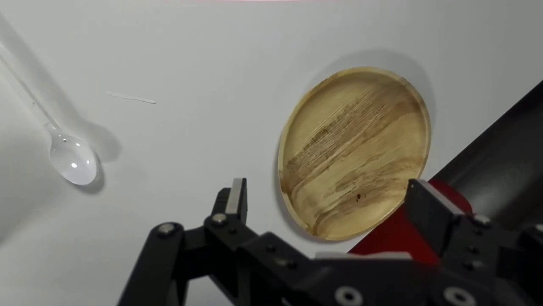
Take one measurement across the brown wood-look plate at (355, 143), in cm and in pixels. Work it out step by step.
Actual size ≈ 26.5 cm
Opposite edges: (299, 225), (401, 77)
Apparent size = √((401 − 299)² + (225 − 77)²) = 180 px
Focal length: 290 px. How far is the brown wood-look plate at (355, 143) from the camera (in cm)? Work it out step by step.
Distance = focal length × actual size ÷ apparent size = 290 × 26.5 ÷ 180 = 42.7 cm
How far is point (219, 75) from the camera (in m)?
0.35
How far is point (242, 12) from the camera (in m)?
0.34
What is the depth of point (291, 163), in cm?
41.6
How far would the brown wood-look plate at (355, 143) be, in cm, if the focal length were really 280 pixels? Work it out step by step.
Distance = focal length × actual size ÷ apparent size = 280 × 26.5 ÷ 180 = 41.2 cm
